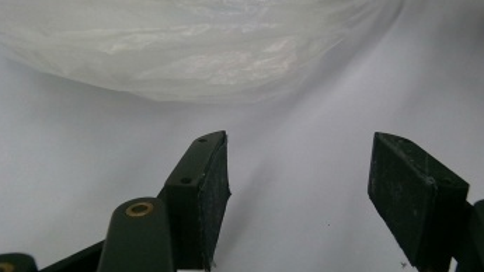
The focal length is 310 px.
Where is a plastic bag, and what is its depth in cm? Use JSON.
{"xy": [184, 41], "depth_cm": 18.1}
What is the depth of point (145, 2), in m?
0.184
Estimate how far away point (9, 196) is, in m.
0.130
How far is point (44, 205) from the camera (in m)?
0.132
